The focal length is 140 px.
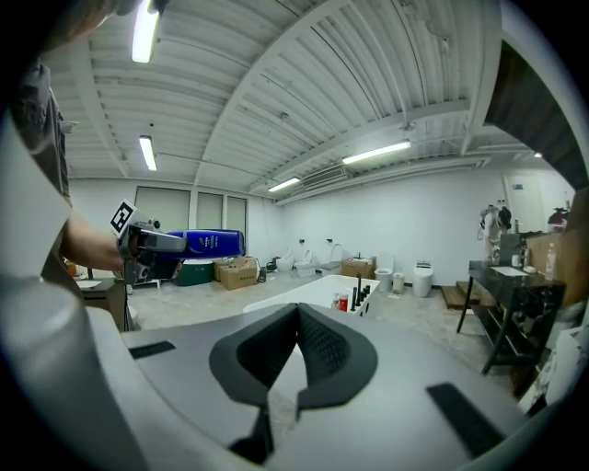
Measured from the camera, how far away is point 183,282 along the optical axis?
8.852 feet

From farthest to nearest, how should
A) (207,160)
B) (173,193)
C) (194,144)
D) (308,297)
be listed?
(173,193) > (207,160) > (194,144) > (308,297)

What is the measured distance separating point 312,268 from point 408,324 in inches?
117.85

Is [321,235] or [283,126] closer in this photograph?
[283,126]

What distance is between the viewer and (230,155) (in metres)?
2.534

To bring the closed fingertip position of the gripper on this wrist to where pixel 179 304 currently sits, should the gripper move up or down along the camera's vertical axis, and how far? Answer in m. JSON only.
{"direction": "down", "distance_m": 1.156}

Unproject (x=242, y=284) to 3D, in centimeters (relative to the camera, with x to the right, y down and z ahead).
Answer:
(-125.4, 114.0, 301.4)

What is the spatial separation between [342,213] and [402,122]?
2.692 m

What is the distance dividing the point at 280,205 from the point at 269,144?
3.371 meters

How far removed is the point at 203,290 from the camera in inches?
104.80

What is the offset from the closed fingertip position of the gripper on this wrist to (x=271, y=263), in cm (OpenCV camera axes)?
(-90.8, 94.8, 477.6)

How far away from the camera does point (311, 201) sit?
15.323 ft

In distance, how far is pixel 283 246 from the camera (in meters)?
5.663

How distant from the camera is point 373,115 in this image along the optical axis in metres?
1.490

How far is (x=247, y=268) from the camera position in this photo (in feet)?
10.153

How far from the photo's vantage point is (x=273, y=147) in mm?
2418

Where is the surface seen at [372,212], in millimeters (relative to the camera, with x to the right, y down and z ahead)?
(1903, -596, 3226)

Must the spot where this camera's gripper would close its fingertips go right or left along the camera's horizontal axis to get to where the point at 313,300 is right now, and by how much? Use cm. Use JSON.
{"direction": "right", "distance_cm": 22.0}

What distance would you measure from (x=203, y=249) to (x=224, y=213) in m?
4.605

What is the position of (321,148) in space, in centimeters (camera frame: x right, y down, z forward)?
(46.4, -161.7, 231.4)

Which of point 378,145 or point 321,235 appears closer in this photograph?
point 378,145

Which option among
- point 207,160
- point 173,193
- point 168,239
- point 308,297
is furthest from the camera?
point 173,193

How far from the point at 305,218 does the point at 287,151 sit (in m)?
2.588

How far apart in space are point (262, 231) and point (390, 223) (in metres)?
4.081

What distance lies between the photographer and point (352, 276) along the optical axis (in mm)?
2804

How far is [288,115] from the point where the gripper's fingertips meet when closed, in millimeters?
2317

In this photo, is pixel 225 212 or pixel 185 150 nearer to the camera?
pixel 185 150
